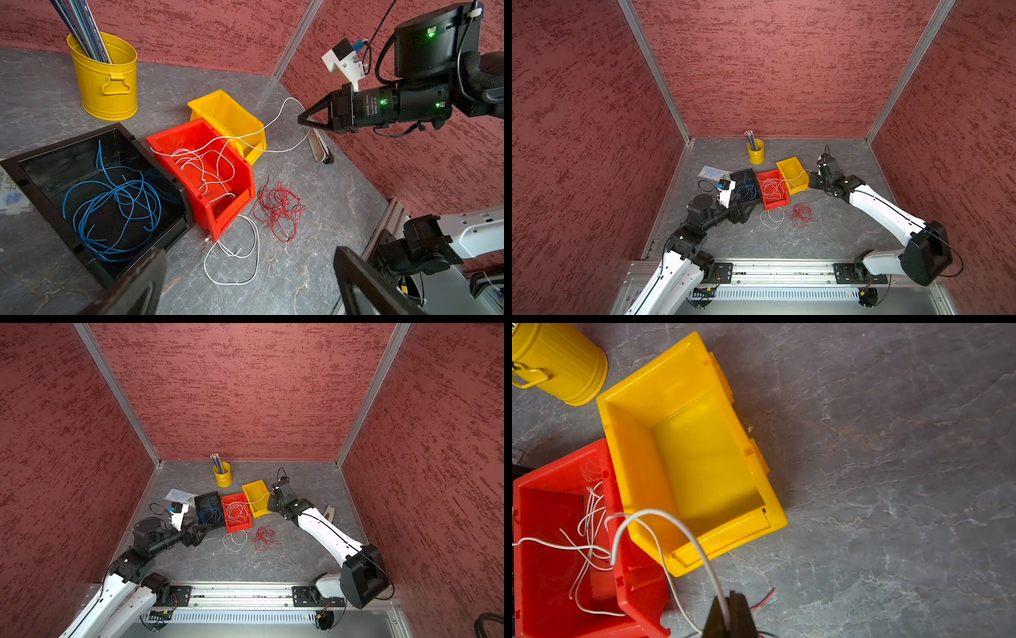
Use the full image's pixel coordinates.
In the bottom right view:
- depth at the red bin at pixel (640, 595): 19.8 centimeters
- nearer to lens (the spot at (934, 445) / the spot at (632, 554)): the spot at (632, 554)
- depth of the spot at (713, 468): 26.9 centimeters
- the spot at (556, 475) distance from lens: 22.1 centimeters
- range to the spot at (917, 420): 25.2 centimeters
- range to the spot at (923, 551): 23.5 centimeters
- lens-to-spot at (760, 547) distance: 25.2 centimeters
